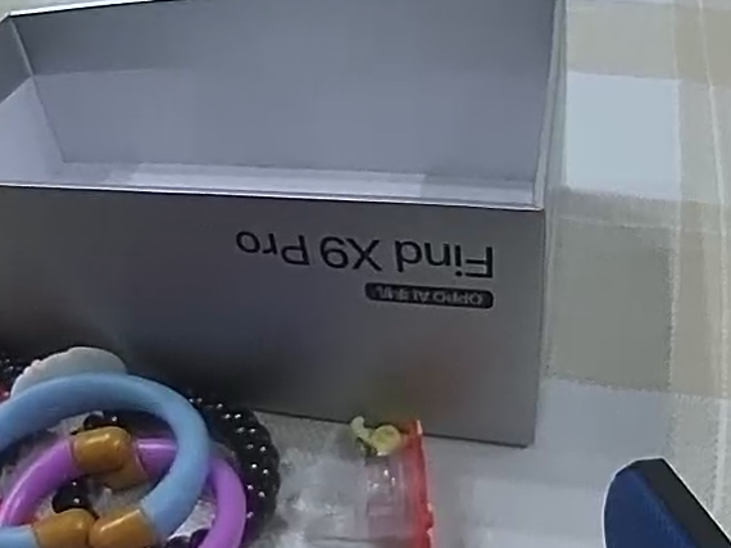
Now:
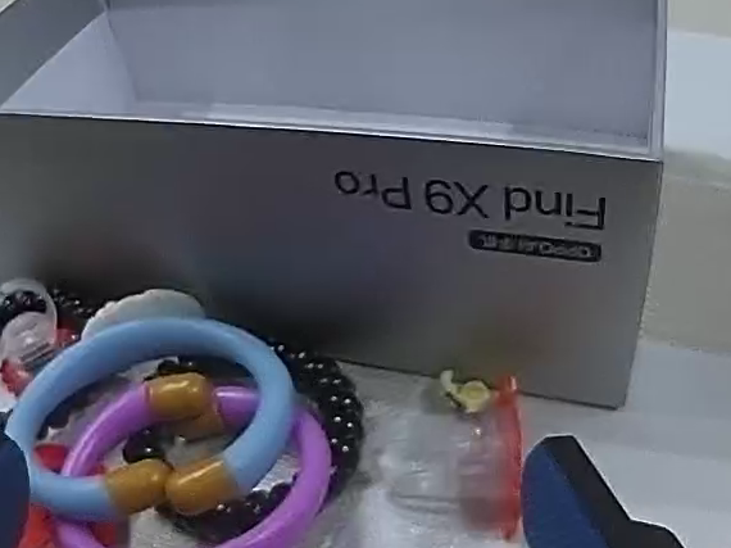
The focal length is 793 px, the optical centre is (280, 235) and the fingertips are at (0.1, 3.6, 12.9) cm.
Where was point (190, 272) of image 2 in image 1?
[111, 330]
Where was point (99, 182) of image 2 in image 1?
[24, 247]
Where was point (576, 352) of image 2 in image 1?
[480, 394]
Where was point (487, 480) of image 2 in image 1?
[395, 520]
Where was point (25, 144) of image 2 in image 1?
out of view
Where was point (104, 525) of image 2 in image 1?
out of view
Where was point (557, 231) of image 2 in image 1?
[448, 281]
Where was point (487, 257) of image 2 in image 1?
[385, 307]
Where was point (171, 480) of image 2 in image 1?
[94, 528]
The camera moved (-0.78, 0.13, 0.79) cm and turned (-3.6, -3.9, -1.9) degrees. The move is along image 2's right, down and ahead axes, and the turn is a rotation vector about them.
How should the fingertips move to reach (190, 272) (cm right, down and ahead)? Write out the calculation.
Match in image 1: (111, 330)
Lens distortion: too large to triangulate
Depth by eye: about 17.7 cm
Right of the camera = (x - centre x) * depth / focal length = (190 - 280) * 17.7 / 793 = -2.0 cm
Down from the camera = (y - centre y) * depth / focal length = (272 - 235) * 17.7 / 793 = 0.8 cm
Offset = (right, down, depth) - fingertips = (-2.0, 0.8, 17.7) - (0.1, 3.6, 12.9) = (-2.1, -2.8, 4.8) cm
If I closed now, would that point be between the fingertips? no
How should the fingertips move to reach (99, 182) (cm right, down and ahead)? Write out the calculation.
Match in image 1: (24, 247)
Lens distortion: too large to triangulate
Depth by eye: about 16.9 cm
Right of the camera = (x - centre x) * depth / focal length = (99 - 280) * 16.9 / 793 = -3.9 cm
Down from the camera = (y - centre y) * depth / focal length = (182 - 235) * 16.9 / 793 = -1.1 cm
Offset = (right, down, depth) - fingertips = (-3.9, -1.1, 16.9) - (0.1, 3.6, 12.9) = (-4.0, -4.7, 4.0) cm
If I closed now, would that point be between the fingertips? no
